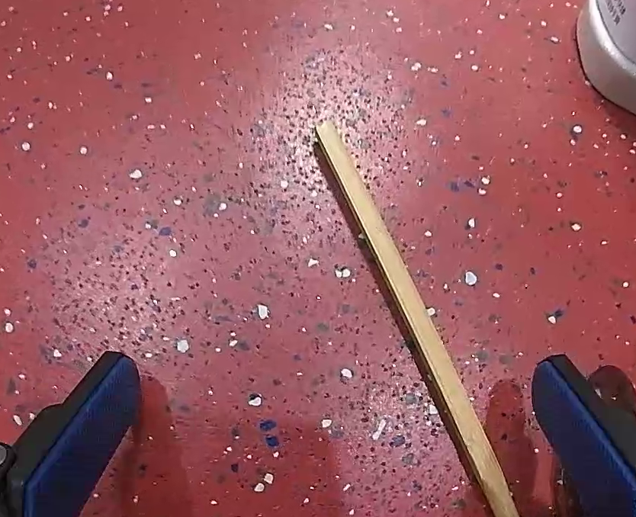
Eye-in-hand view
**Let me know the depth of the surface at x=148, y=55.
(a) 123.3 cm
(b) 63.3 cm
(c) 16.7 cm
(d) 32.5 cm**
c

**Guess how far the surface at x=611, y=369 is from the lens.
(a) 6.7 cm
(b) 42.7 cm
(c) 23.0 cm
(d) 12.4 cm**
d

**How much larger is the depth of the red speckled table at x=178, y=82 than that of the surface at x=205, y=425?
(a) 13.4 cm
(b) 7.8 cm
(c) 2.6 cm
(d) 4.5 cm**
d

**What distance is the surface at x=631, y=332 from the camera at?
(a) 26.5 cm
(b) 12.9 cm
(c) 54.6 cm
(d) 112.3 cm**
b

